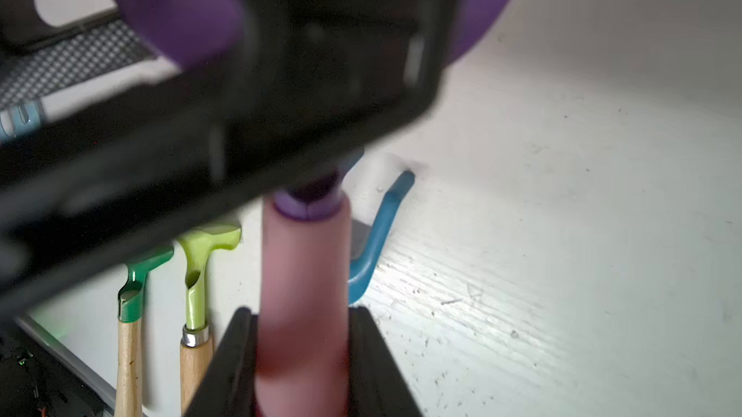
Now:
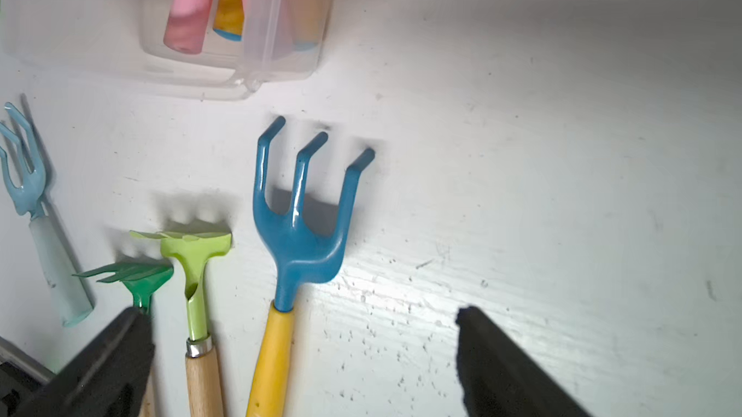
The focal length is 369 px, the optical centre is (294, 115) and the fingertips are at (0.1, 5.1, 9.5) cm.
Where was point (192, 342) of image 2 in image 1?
[189, 330]
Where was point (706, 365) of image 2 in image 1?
out of view
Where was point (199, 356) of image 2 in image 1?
[195, 346]
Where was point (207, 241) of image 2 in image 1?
[214, 233]
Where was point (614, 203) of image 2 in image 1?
[680, 283]
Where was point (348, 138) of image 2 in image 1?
[385, 156]
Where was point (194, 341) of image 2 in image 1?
[192, 330]
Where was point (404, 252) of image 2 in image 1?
[431, 285]
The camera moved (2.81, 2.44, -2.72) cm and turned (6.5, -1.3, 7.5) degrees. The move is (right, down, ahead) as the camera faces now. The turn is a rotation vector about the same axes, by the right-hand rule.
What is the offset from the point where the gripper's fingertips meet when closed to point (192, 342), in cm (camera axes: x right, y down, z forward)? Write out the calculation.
Match in image 1: (189, 330)
Lens distortion: small
Corrected for the turn = (189, 330) rotated by (-6.5, 1.3, -7.5) degrees = (224, 401)
Parallax in y = 401 - 342 = 59 px
Pixels from centre = 401 - 115 = 286 px
Depth = (focal length * move down - pixels from centre * move ahead) / parallax = (369 * 2.44 - 286 * (-2.72)) / 59 = (900.36 - (-777.92)) / 59 = 1678.28 / 59 = 28.4 cm
Right of the camera ≈ -7.9 cm
Down from the camera ≈ 16.3 cm
Offset = (right, down, depth) - fingertips = (-7.9, 16.3, 28.4) - (0.1, 5.1, 9.5) = (-8.0, 11.2, 18.9) cm
Is that point where the fingertips would close? no
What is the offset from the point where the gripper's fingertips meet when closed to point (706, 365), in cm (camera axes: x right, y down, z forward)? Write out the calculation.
Match in image 1: out of view, so can't triangulate
Depth ≈ 16.5 cm
Right of the camera ≈ 18.5 cm
Down from the camera ≈ 10.5 cm
Offset = (right, down, depth) - fingertips = (18.5, 10.5, 16.5) - (0.1, 5.1, 9.5) = (18.4, 5.4, 7.0) cm
Is that point where the fingertips would close? no
